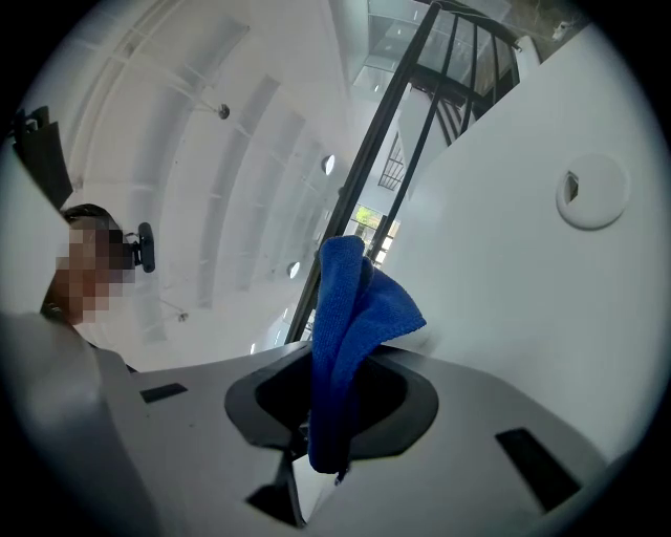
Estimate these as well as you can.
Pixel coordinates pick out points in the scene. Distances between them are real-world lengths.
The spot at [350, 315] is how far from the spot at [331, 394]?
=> 5.4 centimetres
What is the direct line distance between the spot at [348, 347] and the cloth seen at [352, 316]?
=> 1.9 centimetres
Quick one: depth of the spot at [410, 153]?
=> 172.8 centimetres
